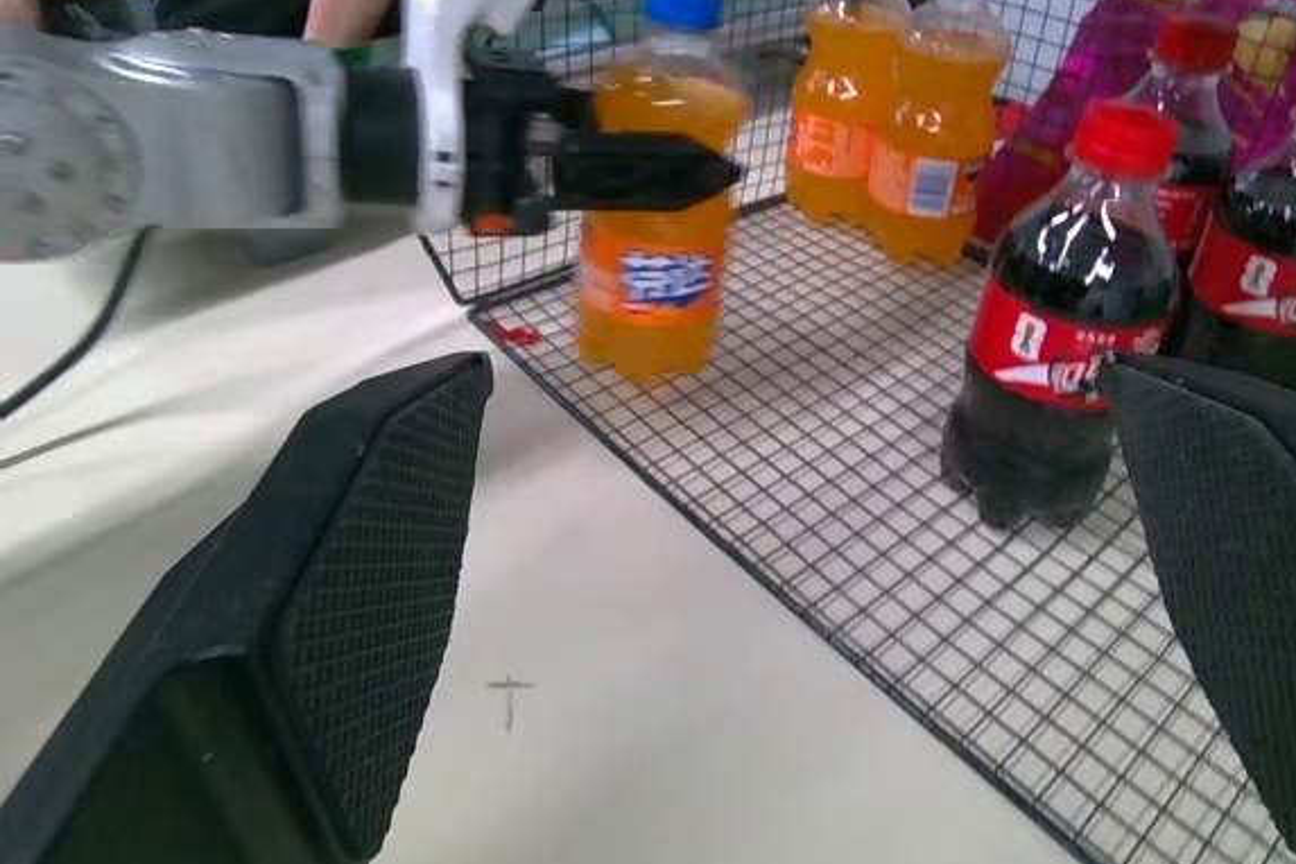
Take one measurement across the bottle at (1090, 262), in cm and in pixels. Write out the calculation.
True span ≈ 15.2 cm
Opposite edges: (987, 520), (1151, 111)
Span in pixels = √((1151 - 987)² + (520 - 111)²) = 441 px
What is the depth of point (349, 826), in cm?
6.6
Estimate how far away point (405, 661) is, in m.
0.076
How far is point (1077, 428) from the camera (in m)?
0.298
